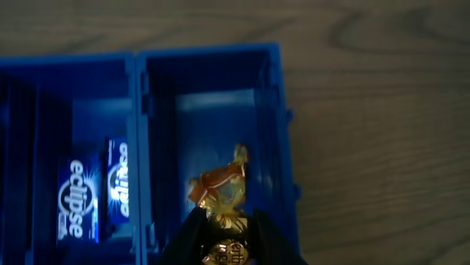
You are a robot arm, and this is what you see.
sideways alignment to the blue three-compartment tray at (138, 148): 0.06m to the left
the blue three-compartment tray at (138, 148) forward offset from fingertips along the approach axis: 0.06m
